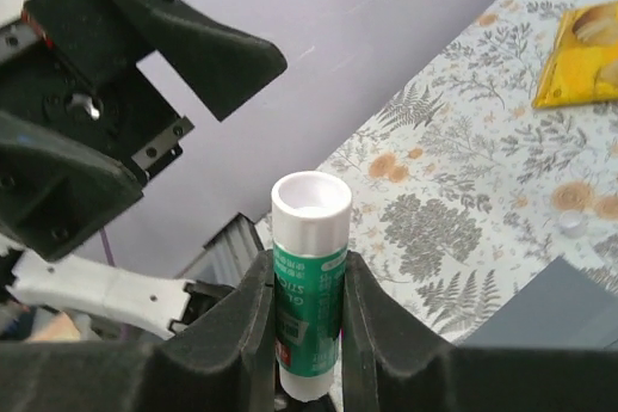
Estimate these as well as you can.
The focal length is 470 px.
**Question:** When you look at this picture and think about how far things are from the camera, which would you say is nearer, the small white cap at pixel (573, 223) or the green glue stick at pixel (310, 200)? Tell me briefly.
**Answer:** Closer: the green glue stick

**Question:** What's the straight distance from the green glue stick at pixel (310, 200) over to the small white cap at pixel (573, 223) in cm? Tell me briefly.
**Answer:** They're about 41.8 cm apart.

**Question:** Quick check: width of the green glue stick at pixel (310, 200) in cm? Tell me briefly.
**Answer:** That'd be about 1.7 cm.

